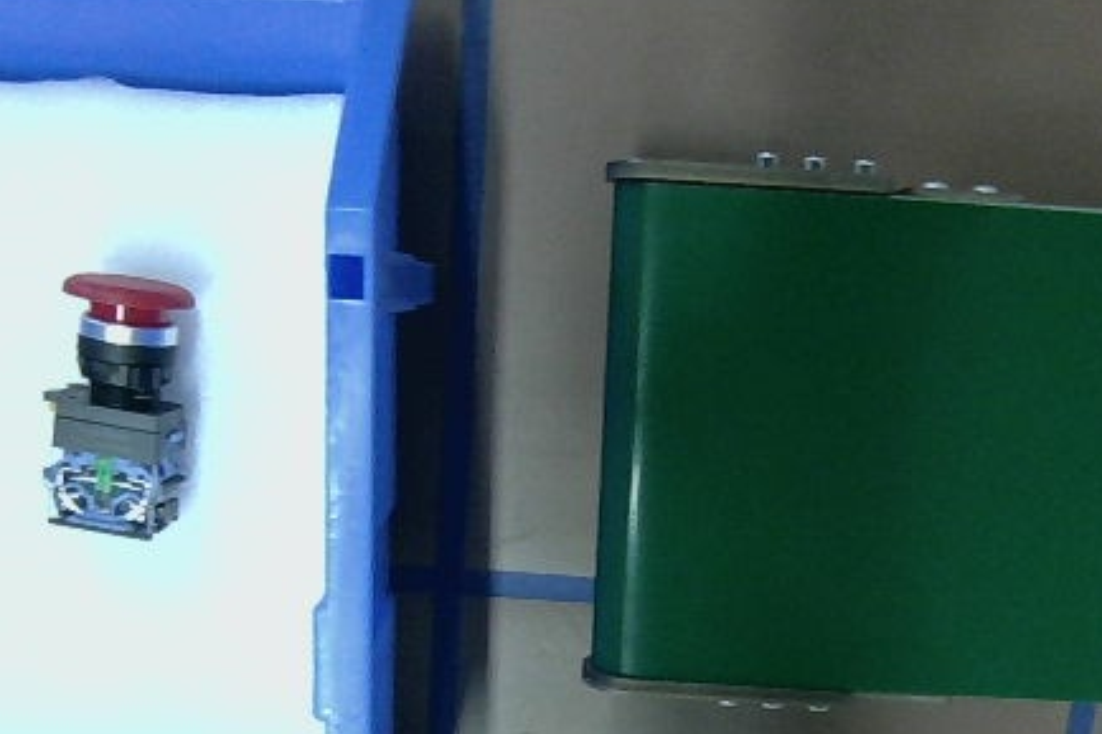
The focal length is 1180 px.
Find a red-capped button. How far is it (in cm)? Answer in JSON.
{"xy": [123, 298], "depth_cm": 34.6}
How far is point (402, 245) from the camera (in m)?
0.41
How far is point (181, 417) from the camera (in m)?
0.37
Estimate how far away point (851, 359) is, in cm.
34.9
